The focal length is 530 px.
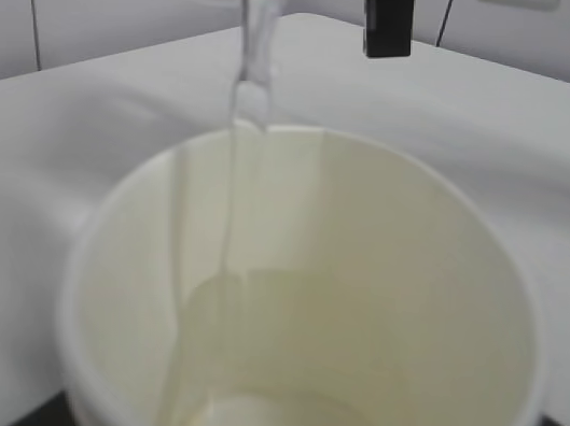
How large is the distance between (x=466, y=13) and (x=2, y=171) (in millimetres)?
456

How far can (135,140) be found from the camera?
31.7 centimetres

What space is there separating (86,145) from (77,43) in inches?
5.87

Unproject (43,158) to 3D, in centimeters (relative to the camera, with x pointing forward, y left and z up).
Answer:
(29.0, 13.2, 3.0)

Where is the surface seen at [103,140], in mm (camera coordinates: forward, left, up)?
(312, 107, 43)

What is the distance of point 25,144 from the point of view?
298 millimetres

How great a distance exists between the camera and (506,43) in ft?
1.74

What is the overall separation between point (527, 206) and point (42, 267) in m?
0.27

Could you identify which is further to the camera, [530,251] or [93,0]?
[93,0]

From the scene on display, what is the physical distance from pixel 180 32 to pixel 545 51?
1.168 feet

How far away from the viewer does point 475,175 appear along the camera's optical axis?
34.3 centimetres

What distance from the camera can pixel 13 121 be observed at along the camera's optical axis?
0.31 m

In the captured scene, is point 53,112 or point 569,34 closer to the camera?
point 53,112

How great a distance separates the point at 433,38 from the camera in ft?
1.82

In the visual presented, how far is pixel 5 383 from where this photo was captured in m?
0.18

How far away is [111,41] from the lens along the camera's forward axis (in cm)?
43.2

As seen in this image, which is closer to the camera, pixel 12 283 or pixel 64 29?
pixel 12 283

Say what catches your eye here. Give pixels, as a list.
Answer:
- stream (251,84)
- cup (299,299)
